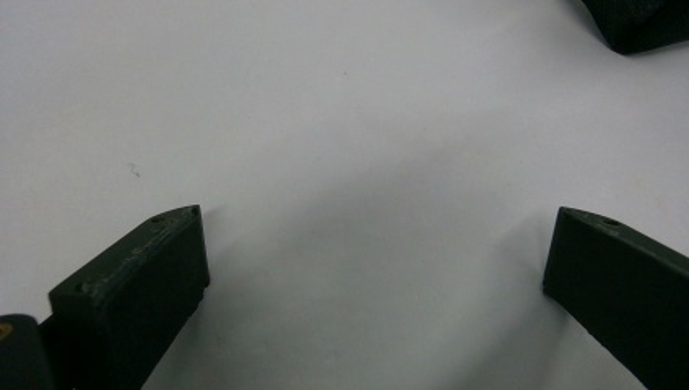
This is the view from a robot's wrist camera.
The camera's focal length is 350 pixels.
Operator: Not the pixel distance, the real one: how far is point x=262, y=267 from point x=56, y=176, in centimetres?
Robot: It comes to 7.6 centimetres.
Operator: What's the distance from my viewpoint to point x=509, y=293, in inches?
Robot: I'd say 3.8 inches.
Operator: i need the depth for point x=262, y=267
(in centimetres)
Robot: I'd say 10.0 centimetres.
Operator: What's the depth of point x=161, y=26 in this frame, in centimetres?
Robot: Point x=161, y=26 sits about 14.3 centimetres away.
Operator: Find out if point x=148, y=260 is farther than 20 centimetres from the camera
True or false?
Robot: False
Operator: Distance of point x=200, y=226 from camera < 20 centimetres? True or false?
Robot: True
